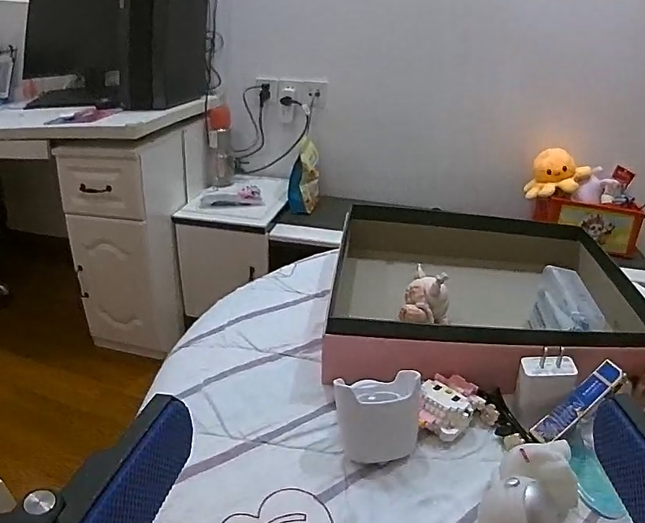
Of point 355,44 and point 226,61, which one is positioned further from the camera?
point 226,61

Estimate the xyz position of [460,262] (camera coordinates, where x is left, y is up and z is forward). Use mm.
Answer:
(-157, -1, 539)

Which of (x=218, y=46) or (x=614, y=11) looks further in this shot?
(x=218, y=46)

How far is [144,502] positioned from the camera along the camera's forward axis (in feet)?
0.275

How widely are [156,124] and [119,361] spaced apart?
2.449 ft

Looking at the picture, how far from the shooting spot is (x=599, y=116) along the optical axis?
134.7 centimetres

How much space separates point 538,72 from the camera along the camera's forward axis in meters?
1.339

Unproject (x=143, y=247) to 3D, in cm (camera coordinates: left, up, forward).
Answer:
(49.5, 3.7, 128.0)

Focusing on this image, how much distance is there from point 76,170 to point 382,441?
1227 millimetres

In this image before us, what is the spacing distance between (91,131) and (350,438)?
3.820 ft

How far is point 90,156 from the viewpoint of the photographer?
46.46 inches

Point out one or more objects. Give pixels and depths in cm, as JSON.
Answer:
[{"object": "white cup", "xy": [377, 417], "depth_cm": 27.5}, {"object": "small doll", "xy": [428, 295], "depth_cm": 40.0}]

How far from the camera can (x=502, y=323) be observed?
42.9cm

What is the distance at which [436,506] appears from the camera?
0.833 feet

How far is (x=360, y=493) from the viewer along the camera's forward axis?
0.265 metres

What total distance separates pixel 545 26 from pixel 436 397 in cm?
140.7

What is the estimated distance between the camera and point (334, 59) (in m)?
1.470

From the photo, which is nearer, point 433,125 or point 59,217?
point 433,125
